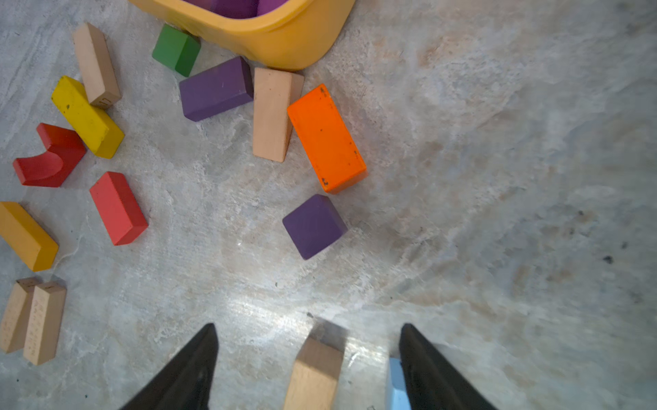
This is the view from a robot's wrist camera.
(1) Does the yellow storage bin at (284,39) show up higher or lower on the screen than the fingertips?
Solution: Higher.
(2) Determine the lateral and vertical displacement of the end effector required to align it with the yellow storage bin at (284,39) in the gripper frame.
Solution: Left by 1.9 centimetres; up by 10.9 centimetres.
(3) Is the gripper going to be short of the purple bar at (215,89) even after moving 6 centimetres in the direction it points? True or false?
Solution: True.
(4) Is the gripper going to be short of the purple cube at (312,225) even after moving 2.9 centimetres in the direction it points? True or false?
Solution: True.
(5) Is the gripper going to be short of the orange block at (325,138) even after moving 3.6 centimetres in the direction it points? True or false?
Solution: True.
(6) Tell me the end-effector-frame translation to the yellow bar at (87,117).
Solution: Left by 22.5 centimetres; up by 5.9 centimetres; forward by 17.5 centimetres.
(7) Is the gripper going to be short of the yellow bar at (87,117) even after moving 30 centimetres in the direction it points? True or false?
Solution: False.
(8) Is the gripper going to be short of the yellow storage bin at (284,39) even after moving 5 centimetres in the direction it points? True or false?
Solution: True.
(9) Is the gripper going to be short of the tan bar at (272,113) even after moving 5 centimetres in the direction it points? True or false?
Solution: True.
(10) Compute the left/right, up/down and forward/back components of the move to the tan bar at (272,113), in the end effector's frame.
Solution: Left by 3.3 centimetres; up by 6.8 centimetres; forward by 12.1 centimetres.
